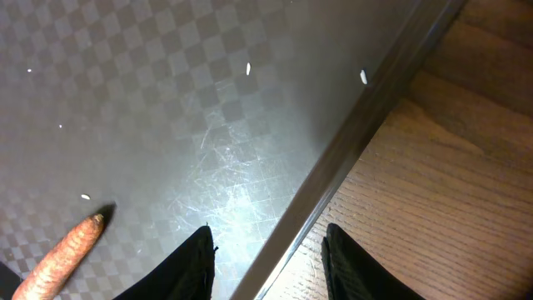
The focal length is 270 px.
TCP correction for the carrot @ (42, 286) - left by 0.17 meters, down by 0.11 meters
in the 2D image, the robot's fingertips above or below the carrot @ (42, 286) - above
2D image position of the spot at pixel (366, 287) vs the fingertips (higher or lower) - lower
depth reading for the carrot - 0.21 meters
